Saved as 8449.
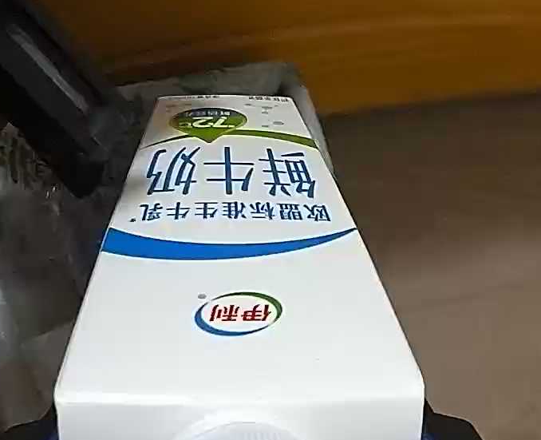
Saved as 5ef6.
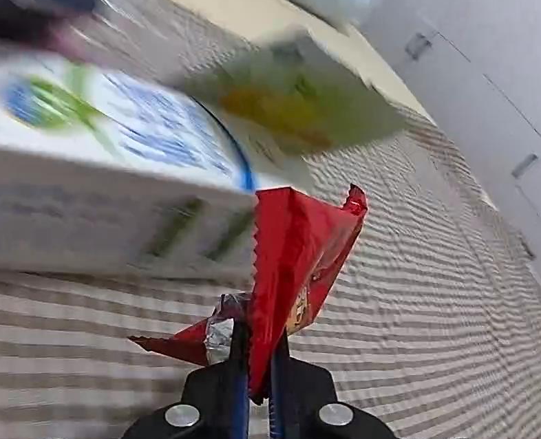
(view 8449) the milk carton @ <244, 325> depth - 4 in
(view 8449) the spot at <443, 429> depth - 3 in
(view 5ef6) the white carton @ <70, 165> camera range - 5 in
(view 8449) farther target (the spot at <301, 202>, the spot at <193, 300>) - the spot at <301, 202>
